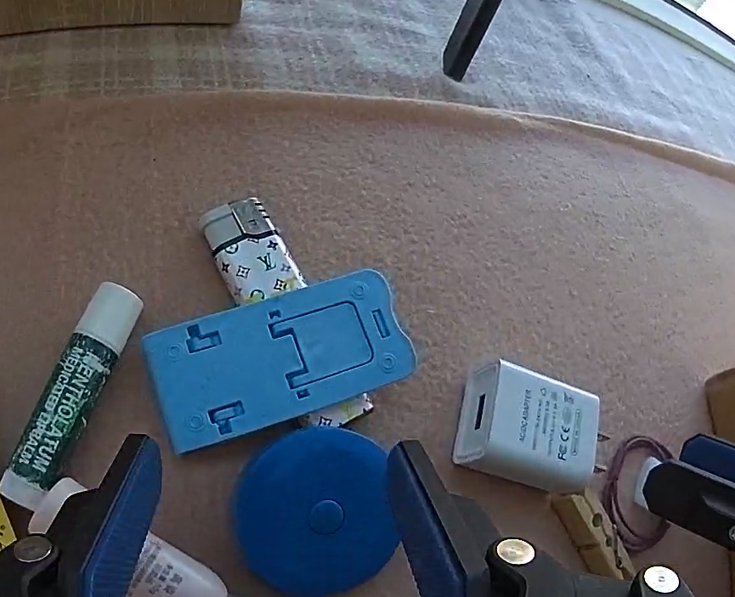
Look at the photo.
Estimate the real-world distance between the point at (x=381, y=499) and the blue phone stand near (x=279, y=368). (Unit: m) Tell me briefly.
Close to 0.048 m.
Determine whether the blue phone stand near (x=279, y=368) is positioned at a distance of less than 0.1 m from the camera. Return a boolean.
false
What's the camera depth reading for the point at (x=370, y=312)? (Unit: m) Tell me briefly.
0.162 m from the camera.
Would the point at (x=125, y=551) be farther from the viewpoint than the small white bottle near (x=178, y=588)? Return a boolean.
false
